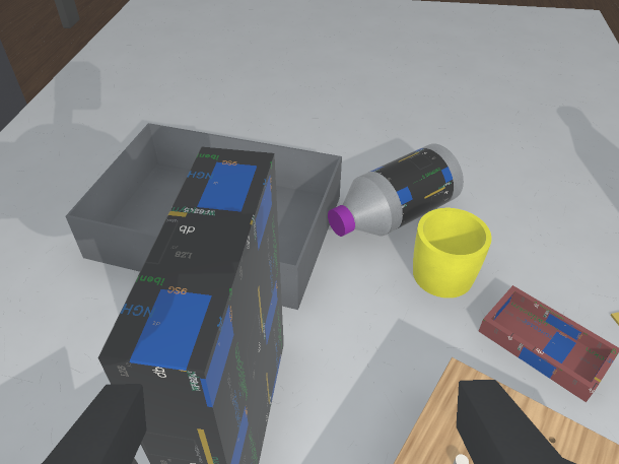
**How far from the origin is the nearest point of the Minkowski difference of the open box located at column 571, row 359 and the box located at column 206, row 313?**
approximately 18 centimeters

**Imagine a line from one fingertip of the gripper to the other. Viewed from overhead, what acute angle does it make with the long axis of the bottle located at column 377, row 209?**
approximately 33 deg

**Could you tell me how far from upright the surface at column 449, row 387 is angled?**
approximately 90 deg

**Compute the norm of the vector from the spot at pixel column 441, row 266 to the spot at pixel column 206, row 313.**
approximately 30 centimeters

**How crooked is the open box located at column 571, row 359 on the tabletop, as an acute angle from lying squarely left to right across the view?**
approximately 43 deg

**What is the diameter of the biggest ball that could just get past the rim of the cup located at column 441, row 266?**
approximately 6 centimeters

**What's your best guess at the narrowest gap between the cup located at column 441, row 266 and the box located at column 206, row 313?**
approximately 15 centimeters

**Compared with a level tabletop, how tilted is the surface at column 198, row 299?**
approximately 0 deg

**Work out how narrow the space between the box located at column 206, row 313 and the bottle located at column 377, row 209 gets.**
approximately 13 centimeters

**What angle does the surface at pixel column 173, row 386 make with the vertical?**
approximately 0 deg

